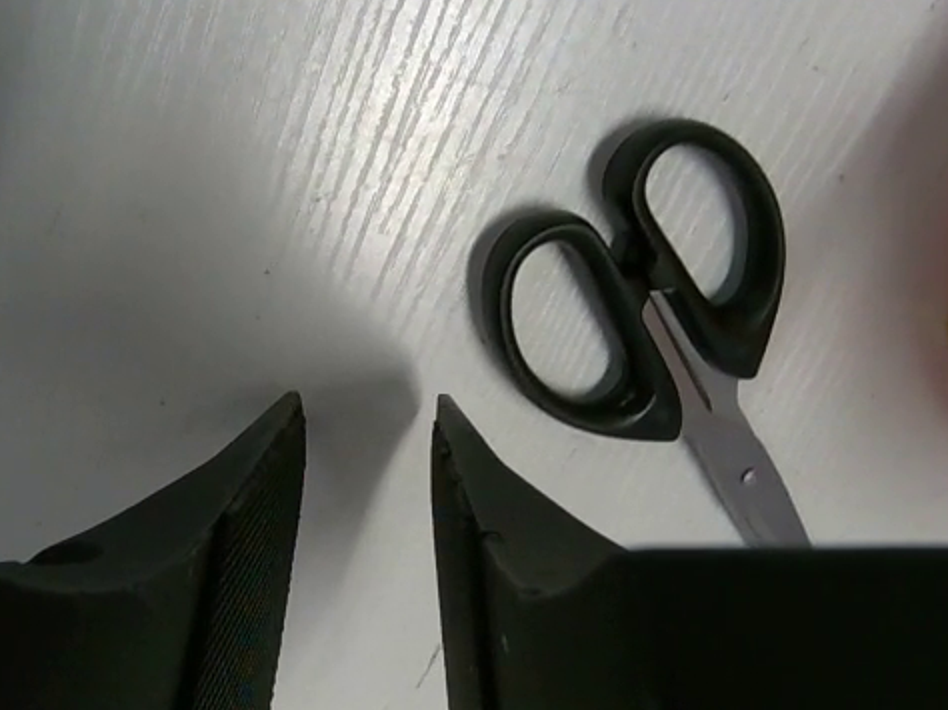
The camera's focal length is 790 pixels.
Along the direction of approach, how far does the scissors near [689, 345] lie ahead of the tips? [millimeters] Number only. 21
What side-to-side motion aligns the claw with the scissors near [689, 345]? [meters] right 0.07
